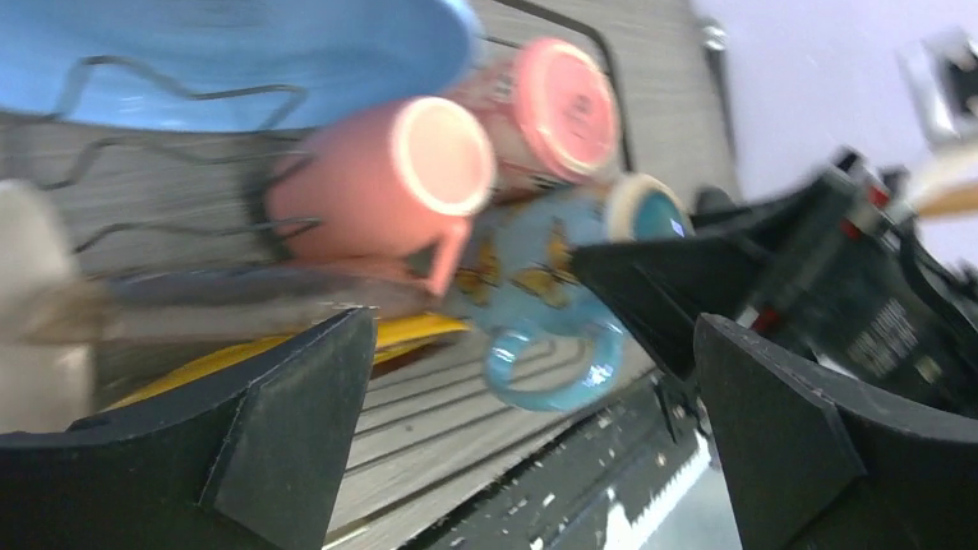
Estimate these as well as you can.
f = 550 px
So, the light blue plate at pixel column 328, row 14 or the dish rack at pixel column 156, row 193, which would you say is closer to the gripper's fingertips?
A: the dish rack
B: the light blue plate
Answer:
B
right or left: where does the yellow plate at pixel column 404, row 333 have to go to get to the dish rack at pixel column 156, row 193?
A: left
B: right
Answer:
A
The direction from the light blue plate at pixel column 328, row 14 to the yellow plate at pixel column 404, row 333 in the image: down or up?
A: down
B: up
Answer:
A
